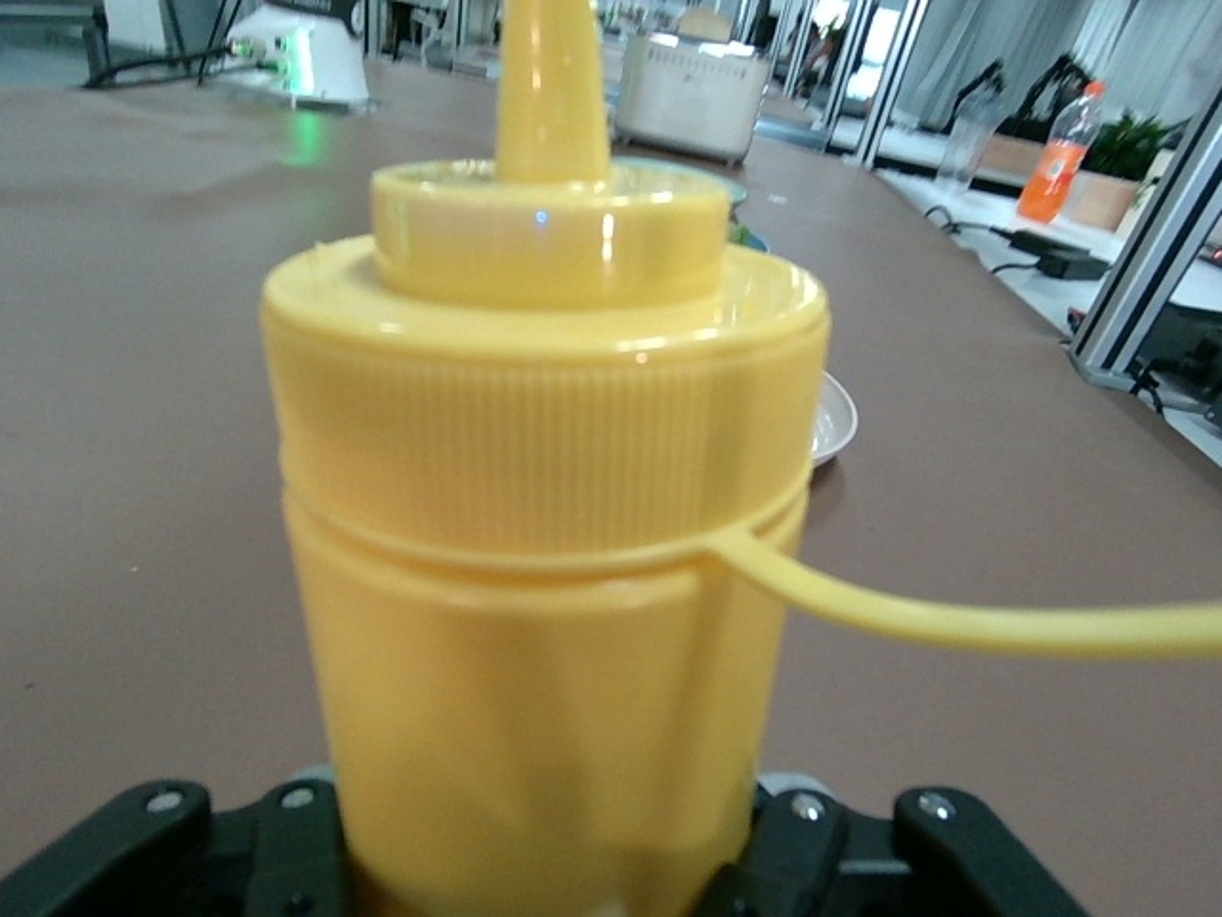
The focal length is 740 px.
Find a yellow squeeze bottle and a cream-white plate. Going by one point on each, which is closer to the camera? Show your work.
Yellow squeeze bottle: pixel (541, 386), depth ≈ 6.0 cm
Cream-white plate: pixel (837, 411), depth ≈ 46.3 cm
Depths: 6.0 < 46.3
Closer: yellow squeeze bottle
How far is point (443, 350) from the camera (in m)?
0.06
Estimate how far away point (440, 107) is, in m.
1.29
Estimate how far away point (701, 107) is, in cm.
129.9
